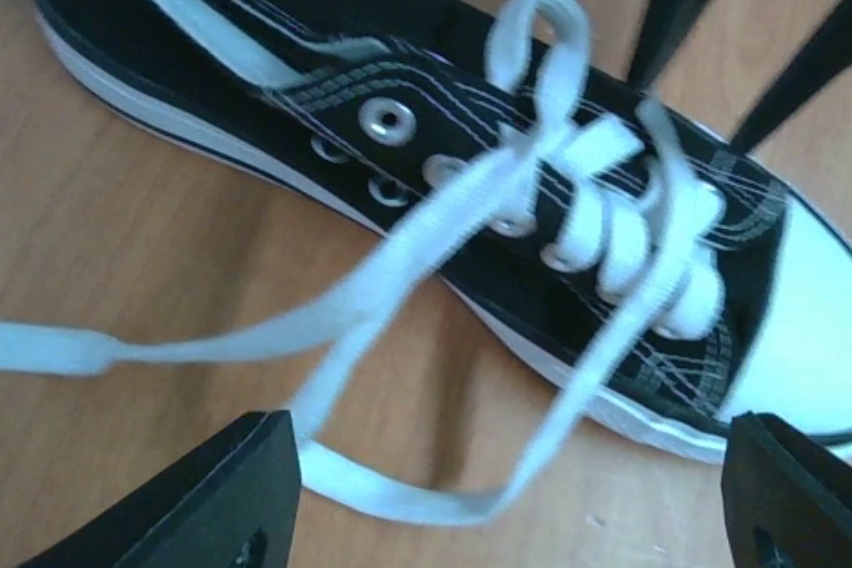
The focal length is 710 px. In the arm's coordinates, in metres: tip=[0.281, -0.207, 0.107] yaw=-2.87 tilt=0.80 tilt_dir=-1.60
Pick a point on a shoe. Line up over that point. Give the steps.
Shoe: at (636, 258)
Spot straight below the gripper: (404, 450)
Gap right in the image ≈ 0.041 m
Gap up in the image ≈ 0.040 m
Image right, in the arm's axes = (cos(yaw), sin(yaw)) = (cos(-2.87), sin(-2.87)) = (-0.963, -0.268)
Image up, in the arm's axes = (-sin(yaw), cos(yaw)) = (0.268, -0.963)
Move = gap right × image right + gap up × image up = 0.041 × (-0.963, -0.268) + 0.040 × (0.268, -0.963) = (-0.029, -0.050) m
Goal = tip + move = (0.281, -0.207) + (-0.029, -0.050) = (0.252, -0.257) m
Length of the move = √((-0.029)² + (-0.050)²) = 0.058 m
Lined up already (within 0.02 m)? 0.058 ≥ 0.02, so no
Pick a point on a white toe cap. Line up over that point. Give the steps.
White toe cap: at (823, 367)
Spot straight below the gripper: (404, 450)
Gap right in the image ≈ 0.098 m
Gap up in the image ≈ 0.019 m
Image right, in the arm's axes = (cos(yaw), sin(yaw)) = (cos(-2.87), sin(-2.87)) = (-0.963, -0.268)
Image up, in the arm's axes = (-sin(yaw), cos(yaw)) = (0.268, -0.963)
Move = gap right × image right + gap up × image up = 0.098 × (-0.963, -0.268) + 0.019 × (0.268, -0.963) = (-0.089, -0.045) m
Goal = tip + move = (0.281, -0.207) + (-0.089, -0.045) = (0.192, -0.252) m
Length of the move = √((-0.089)² + (-0.045)²) = 0.100 m
Lined up already (within 0.02 m)? 0.100 ≥ 0.02, so no
